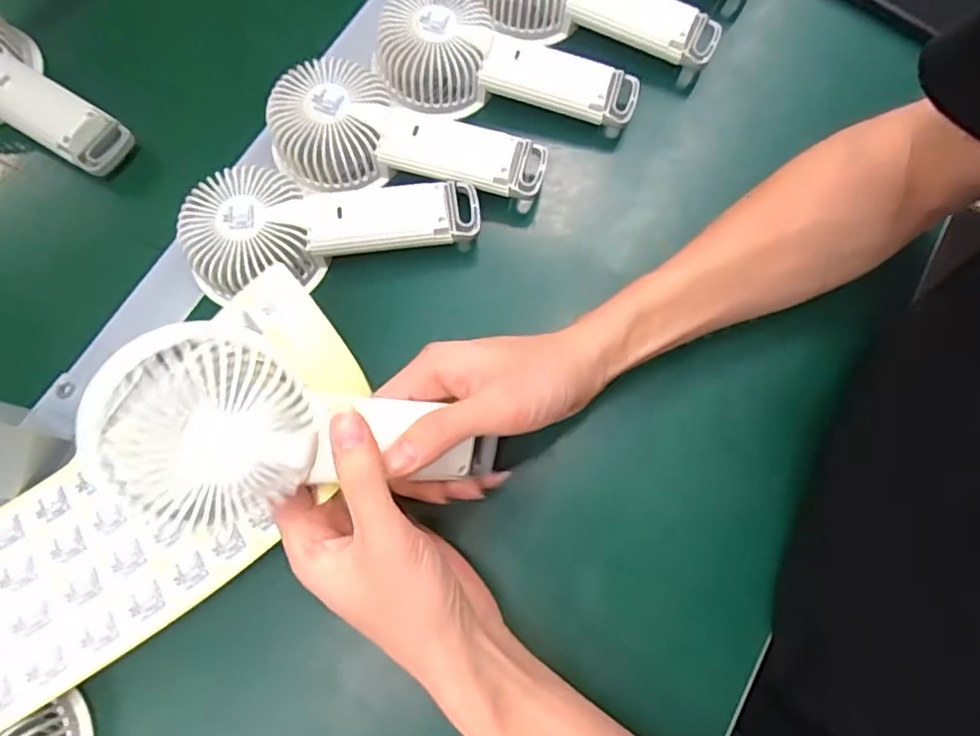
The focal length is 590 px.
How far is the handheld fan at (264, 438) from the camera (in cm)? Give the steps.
Endpoints: (91, 481), (441, 404)
Real size: about 16.1 cm
Size in the image = sqrt((441 - 91)^2 + (481 - 404)^2) = 358 px
Distance = focal length * real size / size in the image = 590 * 16.1 / 358 = 26.5 cm
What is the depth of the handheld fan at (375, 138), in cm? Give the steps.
Endpoints: (273, 138), (546, 149)
Real size: about 17.5 cm
Size in the image = sqrt((546 - 273)^2 + (149 - 138)^2) = 273 px
Distance = focal length * real size / size in the image = 590 * 17.5 / 273 = 37.8 cm
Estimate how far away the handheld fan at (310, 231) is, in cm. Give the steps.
Endpoints: (178, 243), (477, 193)
Real size: about 18.7 cm
Size in the image = sqrt((477 - 178)^2 + (243 - 193)^2) = 303 px
Distance = focal length * real size / size in the image = 590 * 18.7 / 303 = 36.4 cm
